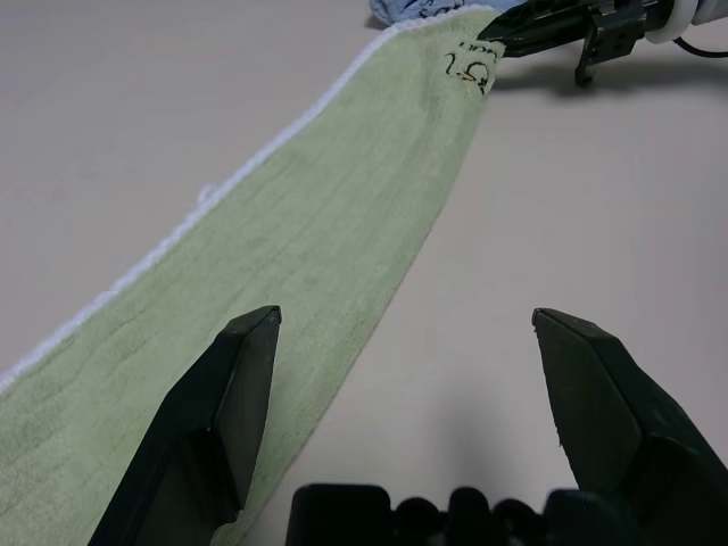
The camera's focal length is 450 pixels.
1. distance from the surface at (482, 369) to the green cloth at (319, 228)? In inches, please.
4.5 inches
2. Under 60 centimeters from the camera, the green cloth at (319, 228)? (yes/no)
yes
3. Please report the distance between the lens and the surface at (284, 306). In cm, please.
21.0 centimeters
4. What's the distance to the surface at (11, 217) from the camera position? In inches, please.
10.4 inches
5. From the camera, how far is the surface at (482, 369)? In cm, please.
19.0 centimeters
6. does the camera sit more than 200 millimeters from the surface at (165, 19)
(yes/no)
yes
